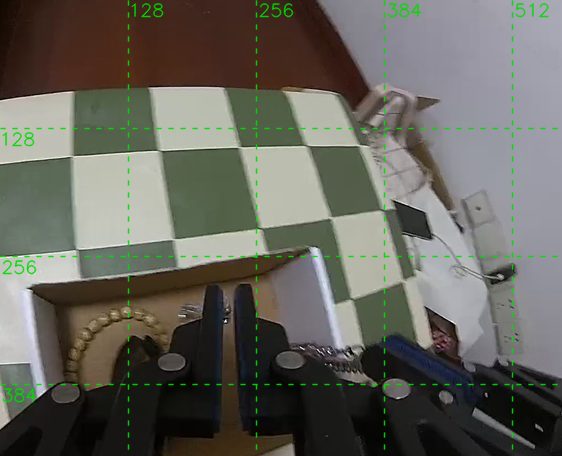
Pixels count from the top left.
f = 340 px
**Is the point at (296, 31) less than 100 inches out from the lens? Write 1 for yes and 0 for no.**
1

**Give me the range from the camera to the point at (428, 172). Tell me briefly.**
Somewhere near 34.3 inches.

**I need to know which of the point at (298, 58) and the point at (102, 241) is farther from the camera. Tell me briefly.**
It would be the point at (298, 58).

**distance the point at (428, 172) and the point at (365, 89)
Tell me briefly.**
Estimated: 16.3 inches.

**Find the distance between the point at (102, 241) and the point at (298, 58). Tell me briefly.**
About 42.9 inches, straight-line.

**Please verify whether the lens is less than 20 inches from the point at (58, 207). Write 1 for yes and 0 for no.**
1

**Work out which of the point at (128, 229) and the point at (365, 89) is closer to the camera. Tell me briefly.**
Looks like the point at (128, 229).

